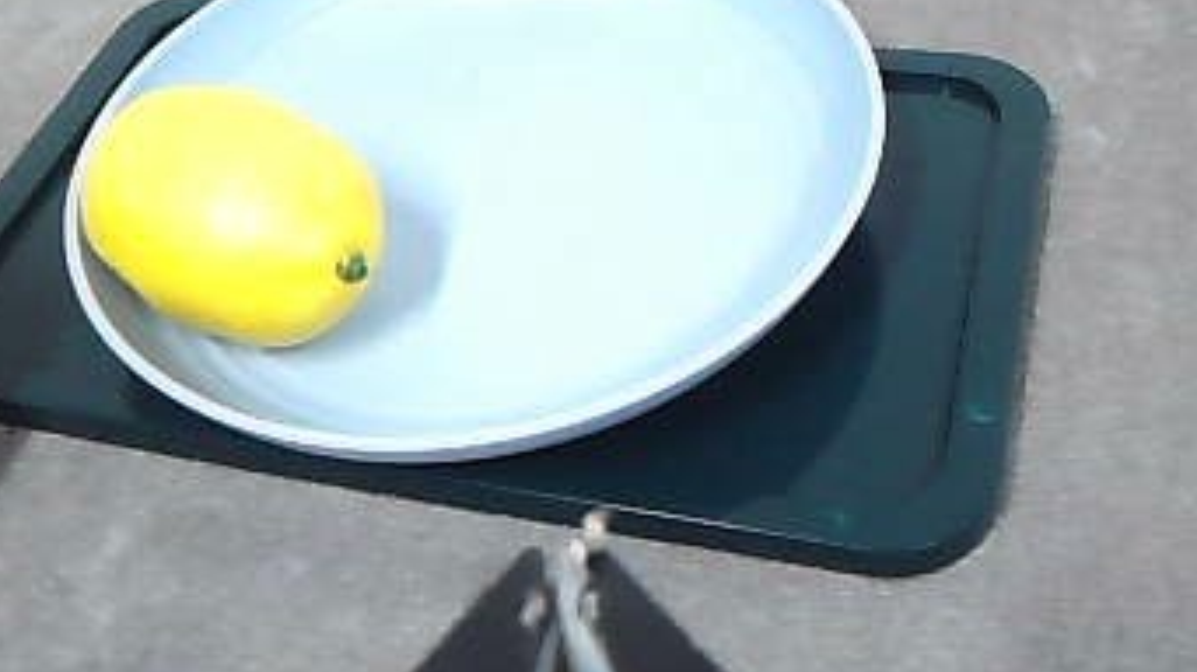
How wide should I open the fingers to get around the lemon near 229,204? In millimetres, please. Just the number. 70
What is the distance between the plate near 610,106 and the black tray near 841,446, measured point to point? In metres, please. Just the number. 0.123
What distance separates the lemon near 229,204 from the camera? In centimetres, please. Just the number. 33.9
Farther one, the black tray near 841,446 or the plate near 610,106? plate
